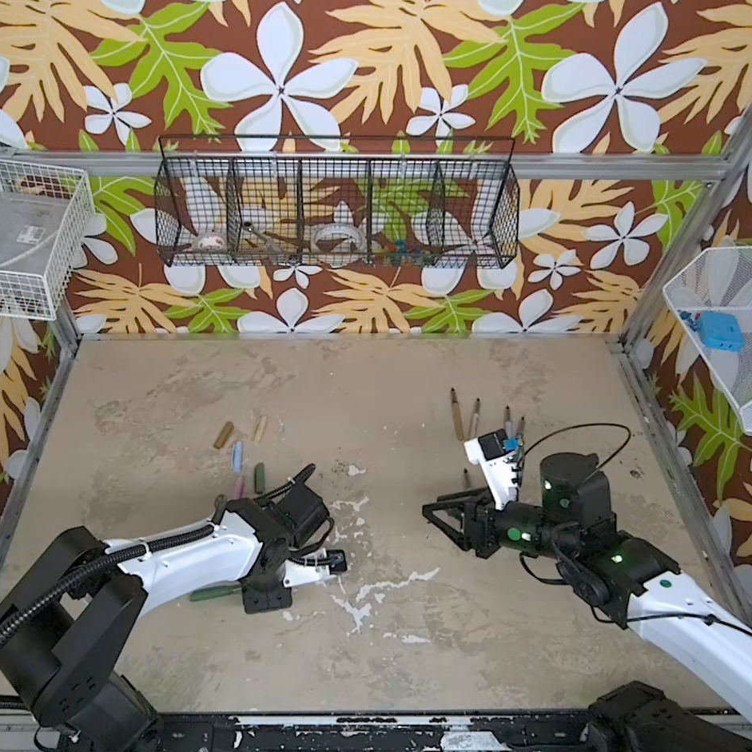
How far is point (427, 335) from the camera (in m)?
1.267
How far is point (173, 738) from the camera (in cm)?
76.4
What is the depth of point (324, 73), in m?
0.847
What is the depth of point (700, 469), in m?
1.057
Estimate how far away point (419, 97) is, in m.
0.878
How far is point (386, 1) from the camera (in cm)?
77.8
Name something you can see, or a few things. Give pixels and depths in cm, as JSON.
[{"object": "black base rail", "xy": [236, 748], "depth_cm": 76.3}, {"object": "black wire basket", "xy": [337, 202], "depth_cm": 100.8}, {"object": "blue object in basket", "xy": [718, 330], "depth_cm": 87.1}, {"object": "white wire basket", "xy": [10, 236], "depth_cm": 87.3}]
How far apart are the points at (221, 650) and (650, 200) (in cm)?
102.2
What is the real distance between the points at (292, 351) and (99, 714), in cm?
77.5
